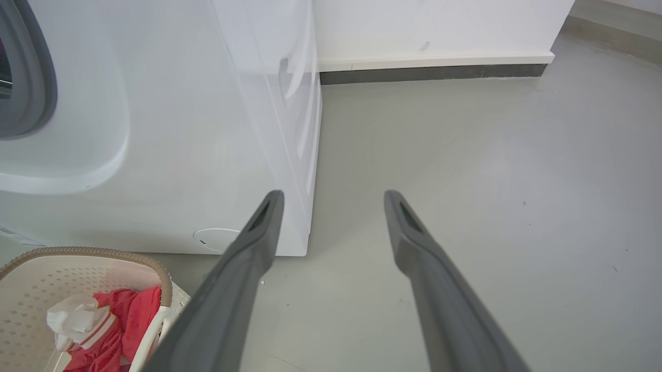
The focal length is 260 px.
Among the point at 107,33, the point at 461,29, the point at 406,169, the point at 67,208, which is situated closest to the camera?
the point at 107,33

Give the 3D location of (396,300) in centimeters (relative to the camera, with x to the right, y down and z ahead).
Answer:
(11.1, 19.5, 41.8)

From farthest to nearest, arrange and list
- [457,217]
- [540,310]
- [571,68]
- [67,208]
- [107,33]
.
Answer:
[571,68]
[457,217]
[540,310]
[67,208]
[107,33]

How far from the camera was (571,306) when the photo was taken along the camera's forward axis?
0.383 metres

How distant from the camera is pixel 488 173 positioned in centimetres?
55.8

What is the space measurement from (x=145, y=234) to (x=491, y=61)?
93.4 centimetres

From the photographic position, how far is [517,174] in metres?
0.548

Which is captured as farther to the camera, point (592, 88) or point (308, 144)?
point (592, 88)

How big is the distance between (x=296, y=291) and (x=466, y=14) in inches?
30.51

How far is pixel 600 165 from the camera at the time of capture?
21.21 inches

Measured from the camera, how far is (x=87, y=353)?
32.3cm

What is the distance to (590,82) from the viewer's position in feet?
2.344

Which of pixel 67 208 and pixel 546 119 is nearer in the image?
pixel 67 208

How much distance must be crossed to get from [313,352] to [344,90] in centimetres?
70.1

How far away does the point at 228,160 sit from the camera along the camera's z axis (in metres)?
0.248

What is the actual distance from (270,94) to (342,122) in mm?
485

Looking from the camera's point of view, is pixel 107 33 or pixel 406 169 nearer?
pixel 107 33

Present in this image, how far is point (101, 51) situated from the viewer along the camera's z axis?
0.180 meters

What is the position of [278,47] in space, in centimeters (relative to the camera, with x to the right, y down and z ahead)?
(-5.7, -15.2, 28.0)

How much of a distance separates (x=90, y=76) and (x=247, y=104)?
0.135 meters

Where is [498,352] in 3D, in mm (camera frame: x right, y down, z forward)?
(37, 37, 53)

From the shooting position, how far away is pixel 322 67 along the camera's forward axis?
782 mm

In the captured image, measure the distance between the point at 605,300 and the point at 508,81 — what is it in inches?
24.76
